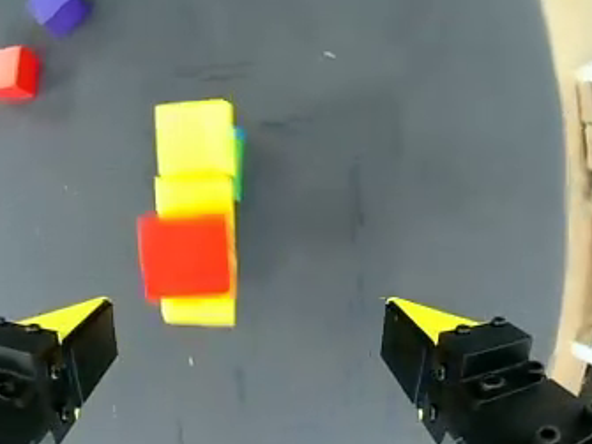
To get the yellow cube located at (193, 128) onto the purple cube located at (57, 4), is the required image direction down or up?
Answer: up
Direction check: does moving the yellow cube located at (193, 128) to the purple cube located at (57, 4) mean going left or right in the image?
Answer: left
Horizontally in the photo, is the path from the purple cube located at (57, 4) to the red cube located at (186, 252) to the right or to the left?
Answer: right
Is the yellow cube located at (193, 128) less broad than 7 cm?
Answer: Yep
